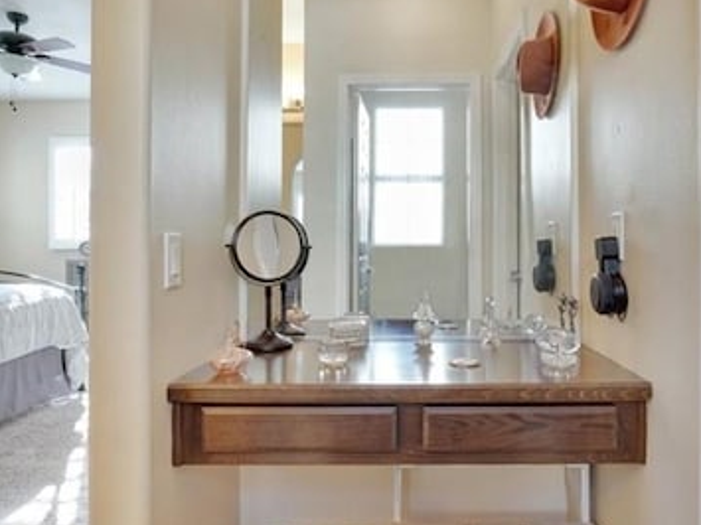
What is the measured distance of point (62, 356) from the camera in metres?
5.04

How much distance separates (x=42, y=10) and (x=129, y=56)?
3.92 meters

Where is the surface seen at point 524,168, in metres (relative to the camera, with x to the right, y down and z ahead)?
(0.58, -0.31, 2.07)

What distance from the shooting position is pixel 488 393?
4.41ft

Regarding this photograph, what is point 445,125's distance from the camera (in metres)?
2.10

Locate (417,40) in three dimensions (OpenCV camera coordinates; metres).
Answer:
(0.22, -0.72, 2.10)

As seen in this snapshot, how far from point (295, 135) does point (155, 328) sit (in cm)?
101

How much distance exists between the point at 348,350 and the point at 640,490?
85 centimetres

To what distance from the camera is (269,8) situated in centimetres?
211

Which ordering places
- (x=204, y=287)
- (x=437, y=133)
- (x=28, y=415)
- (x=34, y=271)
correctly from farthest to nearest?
(x=34, y=271) → (x=28, y=415) → (x=437, y=133) → (x=204, y=287)

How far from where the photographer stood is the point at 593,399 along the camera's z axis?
132cm

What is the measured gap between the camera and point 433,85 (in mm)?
2087

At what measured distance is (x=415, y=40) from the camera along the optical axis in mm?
2099

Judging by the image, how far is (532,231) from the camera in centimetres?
203

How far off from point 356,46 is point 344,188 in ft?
1.51

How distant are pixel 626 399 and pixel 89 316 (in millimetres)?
1153

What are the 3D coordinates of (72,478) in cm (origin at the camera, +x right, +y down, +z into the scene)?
(-137, 108, 320)

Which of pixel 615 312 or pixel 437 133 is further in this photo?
pixel 437 133

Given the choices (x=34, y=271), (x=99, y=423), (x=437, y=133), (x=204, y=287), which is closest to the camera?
(x=99, y=423)

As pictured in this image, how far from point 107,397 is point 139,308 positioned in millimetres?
191

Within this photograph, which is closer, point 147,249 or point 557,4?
point 147,249

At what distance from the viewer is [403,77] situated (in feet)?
6.88

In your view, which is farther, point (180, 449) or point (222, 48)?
point (222, 48)
